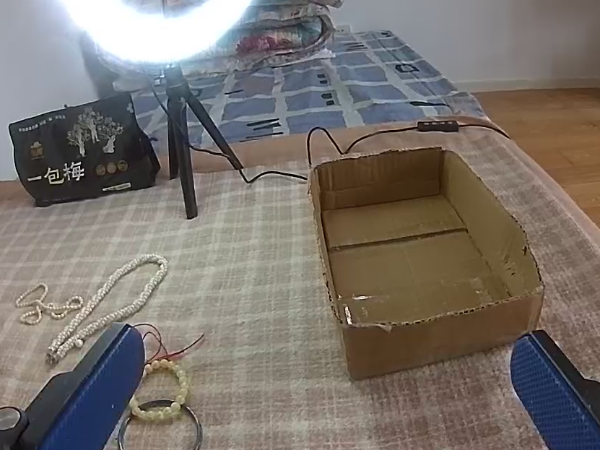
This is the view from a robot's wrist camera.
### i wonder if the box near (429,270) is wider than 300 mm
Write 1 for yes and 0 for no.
0

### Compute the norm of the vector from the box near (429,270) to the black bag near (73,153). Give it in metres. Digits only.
0.544

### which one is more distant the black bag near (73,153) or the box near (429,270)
black bag

